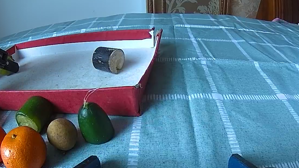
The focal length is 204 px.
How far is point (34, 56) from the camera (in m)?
0.343
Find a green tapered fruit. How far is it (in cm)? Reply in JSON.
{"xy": [94, 122], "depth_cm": 16.1}
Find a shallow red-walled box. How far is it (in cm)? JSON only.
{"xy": [58, 98], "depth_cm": 18.7}
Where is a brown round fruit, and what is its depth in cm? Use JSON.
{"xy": [62, 133], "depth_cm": 15.4}
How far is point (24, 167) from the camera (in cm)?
12.6
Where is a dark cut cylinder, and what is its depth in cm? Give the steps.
Pixel: (109, 60)
Endpoints: (105, 71), (111, 47)
Size in pixels = √((111 - 105)² + (71 - 47)²) = 25 px
Physical size ≈ 3.3 cm
Distance = focal length · physical size / size in pixels = 204 · 3.3 / 25 = 26.9 cm
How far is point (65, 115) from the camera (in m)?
0.201
